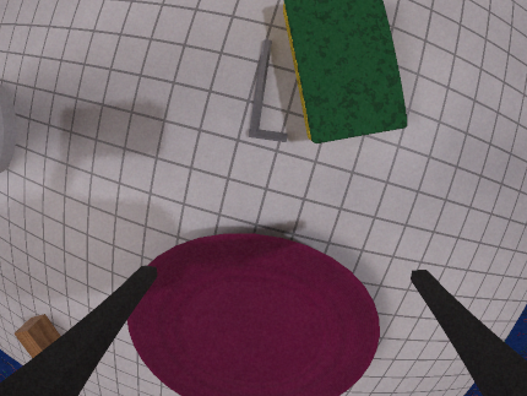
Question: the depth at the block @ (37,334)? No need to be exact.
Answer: 201 mm

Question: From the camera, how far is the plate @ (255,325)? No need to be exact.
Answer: 220 mm

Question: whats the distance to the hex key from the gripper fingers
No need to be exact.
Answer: 117 mm

